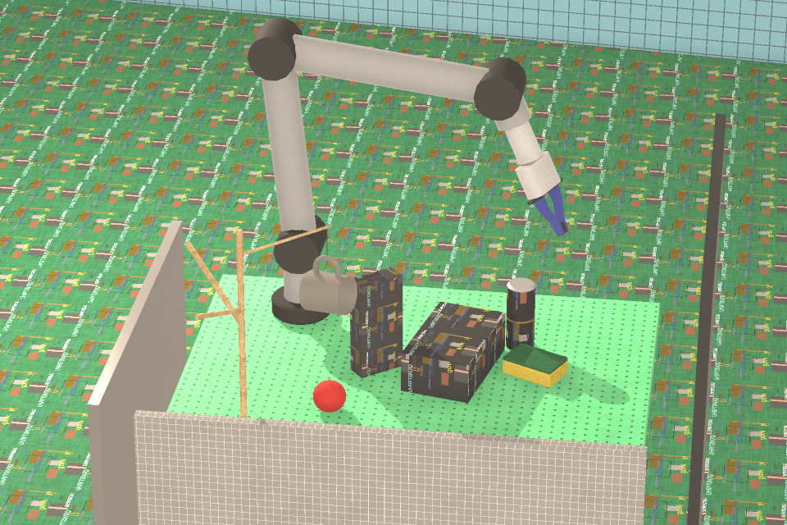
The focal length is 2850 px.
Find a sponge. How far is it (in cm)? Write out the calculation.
Location: (534, 365)
Edge pixels: (505, 355), (565, 374)
Apparent size = sqrt((565 - 505)^2 + (374 - 355)^2) = 63 px
True size ≈ 11.5 cm
Distance from the camera = focal length * true size / apparent size = 2850 * 11.5 / 63 = 520.2 cm
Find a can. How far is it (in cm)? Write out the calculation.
Location: (520, 312)
Edge pixels: (520, 343), (521, 278)
Apparent size = sqrt((521 - 520)^2 + (343 - 278)^2) = 65 px
True size ≈ 12.3 cm
Distance from the camera = focal length * true size / apparent size = 2850 * 12.3 / 65 = 539.3 cm
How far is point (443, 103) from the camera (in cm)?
784.2
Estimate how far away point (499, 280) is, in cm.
690.6
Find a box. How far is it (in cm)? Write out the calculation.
Location: (377, 323)
Edge pixels: (376, 271), (376, 373)
Apparent size = 373 - 271 = 102 px
True size ≈ 19.6 cm
Distance from the camera = focal length * true size / apparent size = 2850 * 19.6 / 102 = 547.6 cm
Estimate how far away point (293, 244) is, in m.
5.33
